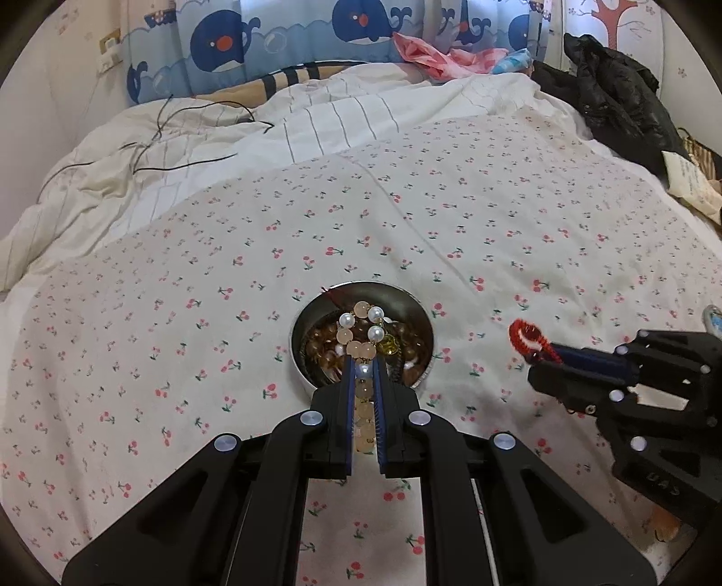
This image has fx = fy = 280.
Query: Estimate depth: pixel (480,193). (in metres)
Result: Maybe 0.327 m.
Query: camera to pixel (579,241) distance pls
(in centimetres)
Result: Pixel (579,241) sits about 25.3 cm away.
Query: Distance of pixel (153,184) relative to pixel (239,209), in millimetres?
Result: Somewhere around 349 mm.
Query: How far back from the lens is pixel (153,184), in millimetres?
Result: 465 mm, roughly.
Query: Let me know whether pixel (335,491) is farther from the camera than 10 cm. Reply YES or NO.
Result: YES
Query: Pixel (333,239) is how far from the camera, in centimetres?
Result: Around 30.1 cm.
